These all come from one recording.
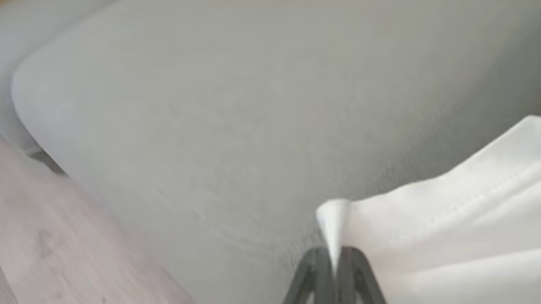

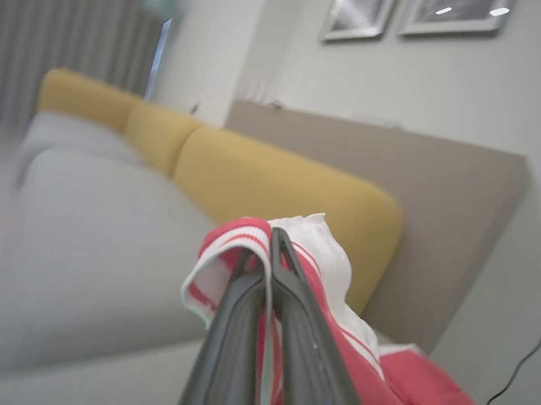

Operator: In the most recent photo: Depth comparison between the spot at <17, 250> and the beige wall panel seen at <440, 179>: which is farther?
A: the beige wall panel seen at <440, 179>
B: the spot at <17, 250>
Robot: A
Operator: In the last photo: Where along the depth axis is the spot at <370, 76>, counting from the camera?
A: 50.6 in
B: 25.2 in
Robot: A
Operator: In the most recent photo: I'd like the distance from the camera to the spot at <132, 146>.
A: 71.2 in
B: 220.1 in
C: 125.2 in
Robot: A
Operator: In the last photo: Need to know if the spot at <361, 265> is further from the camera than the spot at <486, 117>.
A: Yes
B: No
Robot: B
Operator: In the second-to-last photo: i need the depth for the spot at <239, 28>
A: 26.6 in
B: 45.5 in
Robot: A
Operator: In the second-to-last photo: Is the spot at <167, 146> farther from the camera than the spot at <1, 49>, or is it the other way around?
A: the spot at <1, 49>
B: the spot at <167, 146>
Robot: A
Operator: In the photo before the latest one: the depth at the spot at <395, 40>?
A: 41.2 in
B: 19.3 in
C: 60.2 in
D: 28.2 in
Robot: B
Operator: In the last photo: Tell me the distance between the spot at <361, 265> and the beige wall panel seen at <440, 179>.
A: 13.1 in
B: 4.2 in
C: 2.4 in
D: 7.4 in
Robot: A
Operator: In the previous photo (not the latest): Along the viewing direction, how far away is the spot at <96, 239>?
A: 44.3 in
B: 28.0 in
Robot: A
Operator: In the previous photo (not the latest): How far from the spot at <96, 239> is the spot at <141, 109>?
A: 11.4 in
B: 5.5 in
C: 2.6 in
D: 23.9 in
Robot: D
